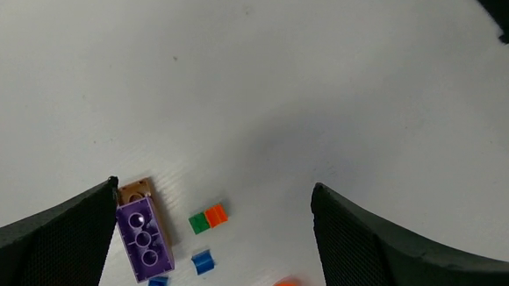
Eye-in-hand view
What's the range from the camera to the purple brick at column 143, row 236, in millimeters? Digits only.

283

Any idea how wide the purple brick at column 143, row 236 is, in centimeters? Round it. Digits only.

3

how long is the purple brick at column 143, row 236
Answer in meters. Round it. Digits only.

0.06

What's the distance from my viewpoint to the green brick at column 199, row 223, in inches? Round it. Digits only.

12

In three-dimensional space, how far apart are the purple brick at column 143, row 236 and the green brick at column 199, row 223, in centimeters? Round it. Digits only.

5

